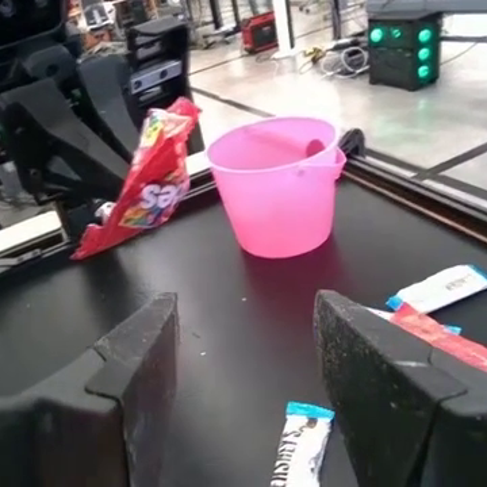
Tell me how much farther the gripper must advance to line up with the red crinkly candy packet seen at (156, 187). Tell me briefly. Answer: 8.7 centimetres or so.
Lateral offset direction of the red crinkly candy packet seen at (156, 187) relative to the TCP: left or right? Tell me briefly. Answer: From what I can see, left.
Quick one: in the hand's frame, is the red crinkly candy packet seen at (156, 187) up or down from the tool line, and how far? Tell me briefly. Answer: That's 1.0 centimetres up, gripper frame.
